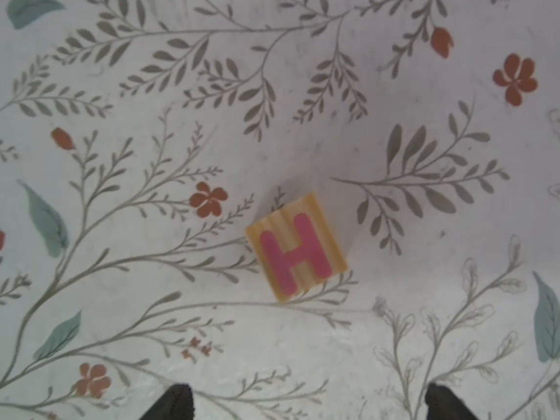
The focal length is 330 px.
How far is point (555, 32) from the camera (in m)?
0.123
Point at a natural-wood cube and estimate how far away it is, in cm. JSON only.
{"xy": [291, 238], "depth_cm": 11.9}
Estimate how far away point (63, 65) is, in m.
0.131
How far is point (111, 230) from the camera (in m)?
0.136
